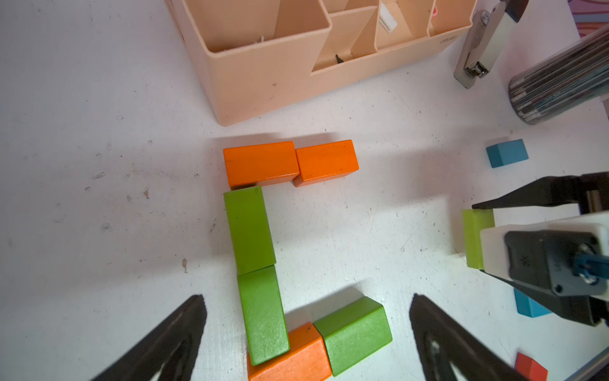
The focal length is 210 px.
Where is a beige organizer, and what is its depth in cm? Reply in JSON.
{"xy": [257, 76], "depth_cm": 14.6}
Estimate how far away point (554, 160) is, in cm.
34.3
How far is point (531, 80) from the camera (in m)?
0.32
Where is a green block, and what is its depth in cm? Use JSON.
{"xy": [354, 330], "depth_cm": 17.4}
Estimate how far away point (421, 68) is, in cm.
28.7
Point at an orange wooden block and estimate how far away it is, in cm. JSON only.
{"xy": [326, 162], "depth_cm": 19.0}
